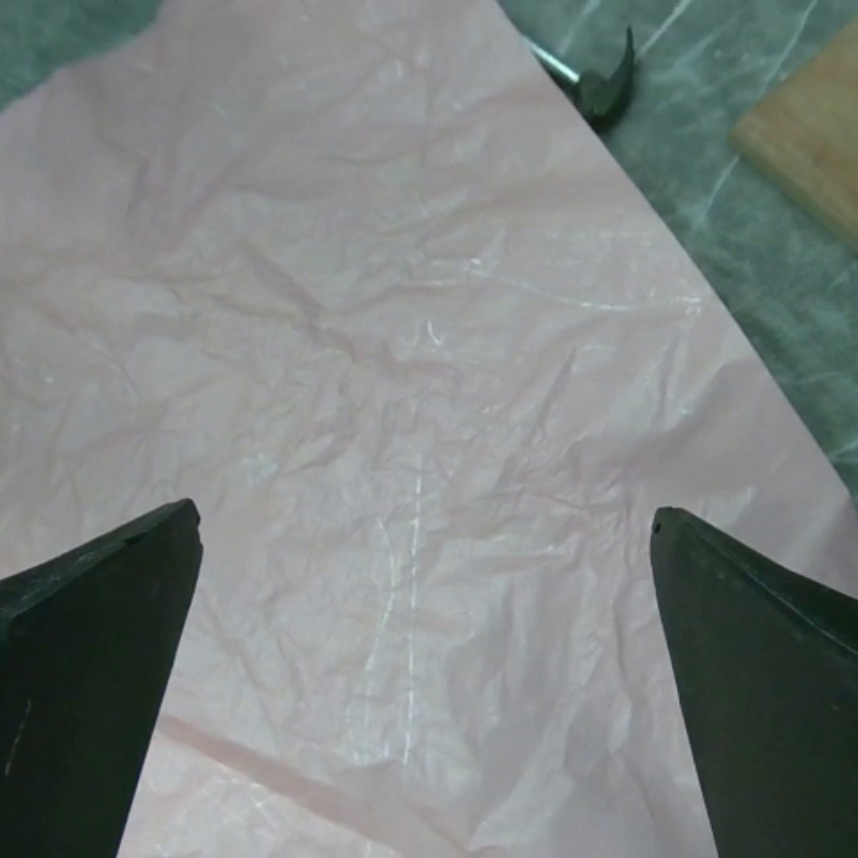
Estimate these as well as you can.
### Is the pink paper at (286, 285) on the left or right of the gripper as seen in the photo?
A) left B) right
A

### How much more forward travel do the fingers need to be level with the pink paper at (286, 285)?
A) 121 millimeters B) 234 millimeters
B

